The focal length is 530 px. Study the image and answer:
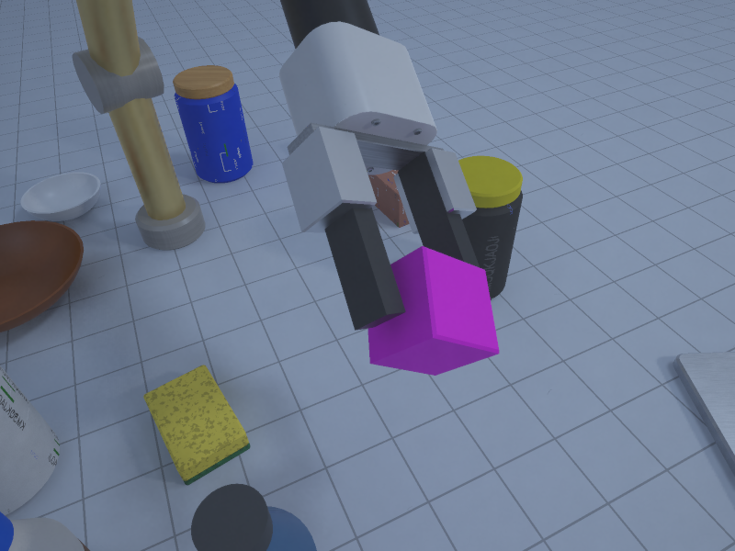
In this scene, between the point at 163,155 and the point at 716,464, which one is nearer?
the point at 716,464

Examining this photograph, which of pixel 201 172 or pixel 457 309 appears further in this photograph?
pixel 201 172

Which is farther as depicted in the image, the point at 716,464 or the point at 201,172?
the point at 201,172

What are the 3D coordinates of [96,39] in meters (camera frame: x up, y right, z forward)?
(0.203, -0.232, 0.453)

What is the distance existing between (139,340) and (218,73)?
34.8 centimetres

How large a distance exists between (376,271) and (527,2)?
1.274 m

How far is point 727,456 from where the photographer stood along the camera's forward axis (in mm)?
402

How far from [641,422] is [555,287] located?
16.3cm

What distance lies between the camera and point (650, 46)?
103.8 centimetres

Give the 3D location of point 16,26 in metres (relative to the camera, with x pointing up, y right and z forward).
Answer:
(0.600, -0.843, 1.268)

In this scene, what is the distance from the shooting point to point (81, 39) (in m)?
1.184

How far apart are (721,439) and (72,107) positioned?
1.027 meters

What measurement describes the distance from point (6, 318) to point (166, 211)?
192mm

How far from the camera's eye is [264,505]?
0.212m

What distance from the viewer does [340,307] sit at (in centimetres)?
54.1

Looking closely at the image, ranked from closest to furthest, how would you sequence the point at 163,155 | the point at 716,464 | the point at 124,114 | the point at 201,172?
1. the point at 716,464
2. the point at 124,114
3. the point at 163,155
4. the point at 201,172

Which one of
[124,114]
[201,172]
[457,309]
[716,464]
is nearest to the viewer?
[457,309]

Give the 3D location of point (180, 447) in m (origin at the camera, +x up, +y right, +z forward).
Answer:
(-0.132, -0.143, 0.403)

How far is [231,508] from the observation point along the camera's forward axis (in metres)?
0.211

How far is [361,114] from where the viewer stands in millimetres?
271

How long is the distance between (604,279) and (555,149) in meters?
0.275

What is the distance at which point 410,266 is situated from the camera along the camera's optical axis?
0.877 feet

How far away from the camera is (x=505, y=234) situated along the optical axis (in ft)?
1.576
